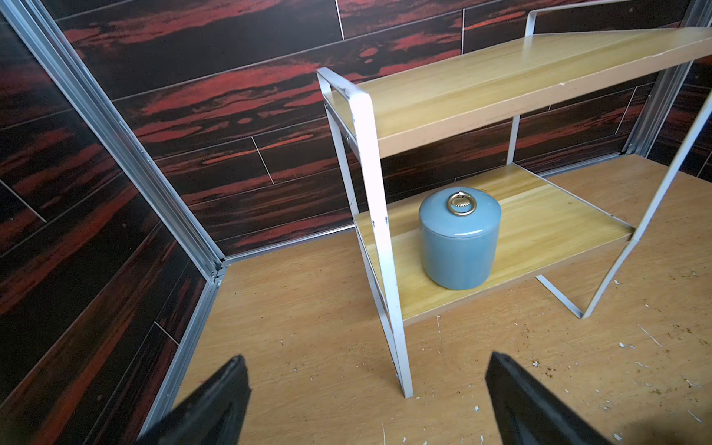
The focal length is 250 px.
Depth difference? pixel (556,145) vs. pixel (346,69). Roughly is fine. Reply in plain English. Subtracting the depth of pixel (346,69) from that of pixel (556,145) gives 19 cm.
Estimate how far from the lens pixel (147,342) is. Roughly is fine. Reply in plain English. From the look of it, pixel (147,342) is 46 cm from the camera.
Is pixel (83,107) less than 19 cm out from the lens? No
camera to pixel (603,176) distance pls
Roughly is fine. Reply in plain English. The camera is separated from pixel (603,176) by 61 cm.
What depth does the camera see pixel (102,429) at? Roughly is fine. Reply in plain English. The camera sees pixel (102,429) at a depth of 36 cm.
